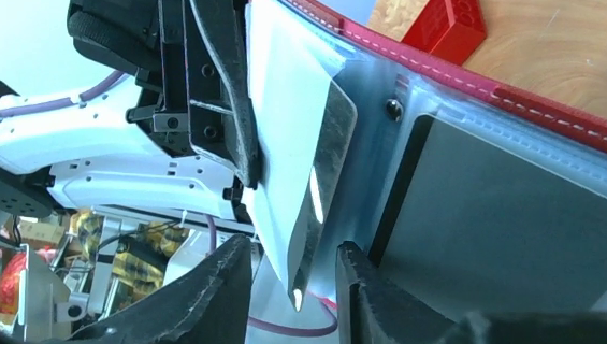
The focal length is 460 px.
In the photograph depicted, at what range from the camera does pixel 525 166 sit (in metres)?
0.102

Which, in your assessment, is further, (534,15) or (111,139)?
(111,139)

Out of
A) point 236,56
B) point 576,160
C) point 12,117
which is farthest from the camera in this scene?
point 12,117

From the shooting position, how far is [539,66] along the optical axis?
0.319 meters

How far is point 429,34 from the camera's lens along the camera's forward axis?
43.6 cm

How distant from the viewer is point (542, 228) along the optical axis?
0.104 metres

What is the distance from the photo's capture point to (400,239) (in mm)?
126

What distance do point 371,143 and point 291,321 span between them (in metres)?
0.587

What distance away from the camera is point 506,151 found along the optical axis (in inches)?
4.04

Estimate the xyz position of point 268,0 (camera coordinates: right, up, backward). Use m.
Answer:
(-0.011, 0.052, -0.142)

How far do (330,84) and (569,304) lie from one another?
7.8 cm

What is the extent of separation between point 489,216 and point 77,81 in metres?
0.761

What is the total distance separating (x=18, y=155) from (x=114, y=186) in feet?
0.302

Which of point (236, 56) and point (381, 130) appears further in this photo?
point (236, 56)

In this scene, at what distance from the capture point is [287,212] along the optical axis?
0.154 metres

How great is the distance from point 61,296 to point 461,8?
0.835 meters

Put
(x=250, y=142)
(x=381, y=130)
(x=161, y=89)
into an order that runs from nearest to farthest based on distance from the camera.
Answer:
(x=381, y=130), (x=250, y=142), (x=161, y=89)

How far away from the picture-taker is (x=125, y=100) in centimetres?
37.9

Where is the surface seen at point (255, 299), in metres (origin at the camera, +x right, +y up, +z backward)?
(-0.097, -0.256, -0.919)

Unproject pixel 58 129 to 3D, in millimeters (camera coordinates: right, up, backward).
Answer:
(-210, 36, -398)

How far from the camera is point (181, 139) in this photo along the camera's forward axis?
1.247 ft

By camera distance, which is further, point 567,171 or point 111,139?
point 111,139

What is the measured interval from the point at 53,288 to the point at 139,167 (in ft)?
1.576
